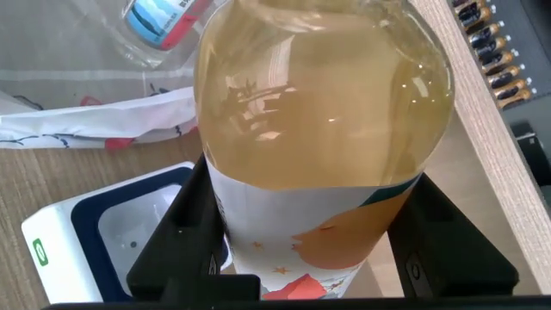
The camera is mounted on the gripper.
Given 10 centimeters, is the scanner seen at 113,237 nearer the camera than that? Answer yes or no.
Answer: no
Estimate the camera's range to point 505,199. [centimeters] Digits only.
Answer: 19.7
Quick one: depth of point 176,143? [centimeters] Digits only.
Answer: 29.7
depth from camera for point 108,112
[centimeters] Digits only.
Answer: 21.1
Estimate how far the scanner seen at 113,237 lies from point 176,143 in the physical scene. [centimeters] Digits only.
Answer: 11.6
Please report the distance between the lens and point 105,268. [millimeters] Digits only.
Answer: 201
